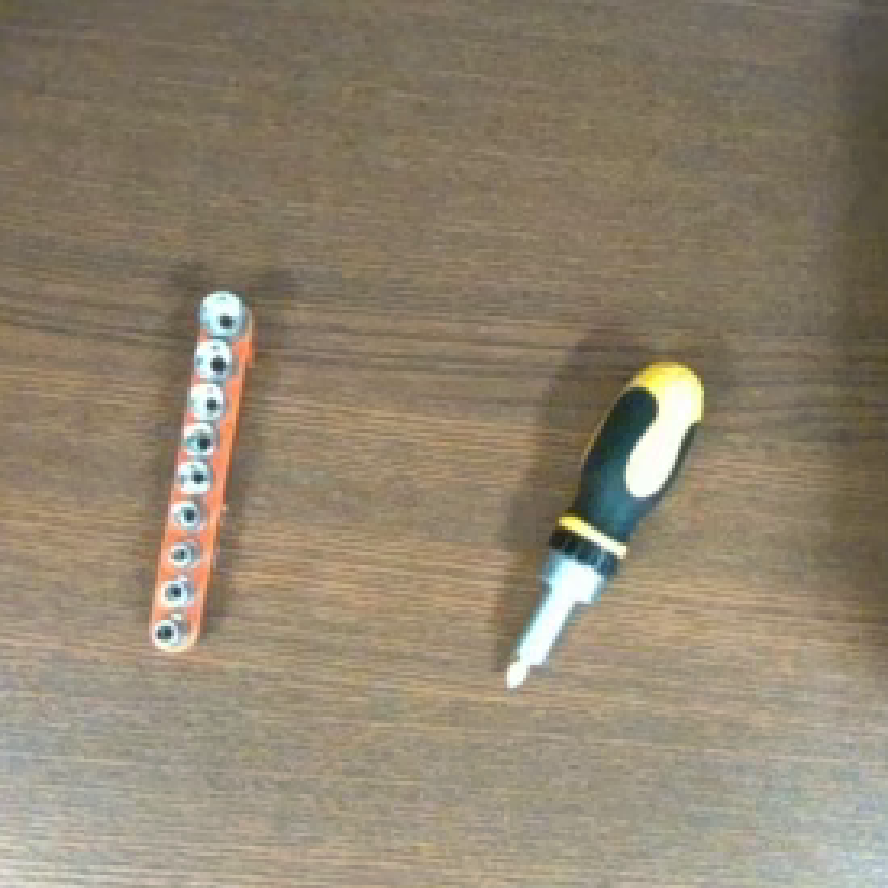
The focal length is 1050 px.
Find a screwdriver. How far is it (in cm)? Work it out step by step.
Location: (644, 437)
Opposite edges: (522, 682), (680, 367)
Size in the image = √((680 − 522)² + (682 − 367)²) = 352 px
Physical size ≈ 11.8 cm
Distance = focal length × physical size ÷ size in the image = 1050 × 11.8 ÷ 352 = 35.2 cm
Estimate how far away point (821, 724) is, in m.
0.355
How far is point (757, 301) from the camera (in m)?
0.384
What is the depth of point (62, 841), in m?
0.340
